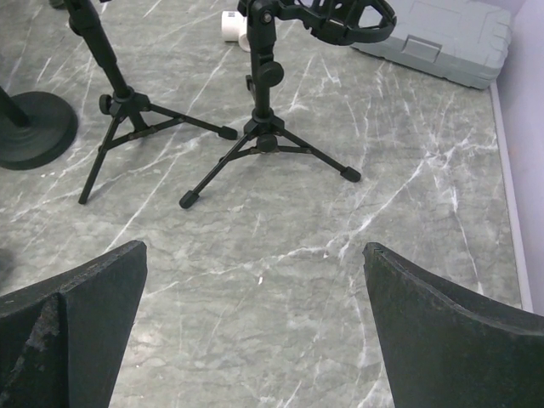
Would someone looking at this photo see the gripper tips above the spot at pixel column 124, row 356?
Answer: Yes.
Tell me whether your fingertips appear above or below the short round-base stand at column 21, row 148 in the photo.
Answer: The fingertips appear below the short round-base stand at column 21, row 148 in the photo.
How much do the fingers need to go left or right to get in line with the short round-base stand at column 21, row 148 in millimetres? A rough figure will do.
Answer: Around 280mm left.
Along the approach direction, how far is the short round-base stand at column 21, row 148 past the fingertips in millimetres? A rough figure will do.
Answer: The short round-base stand at column 21, row 148 is 238mm ahead.
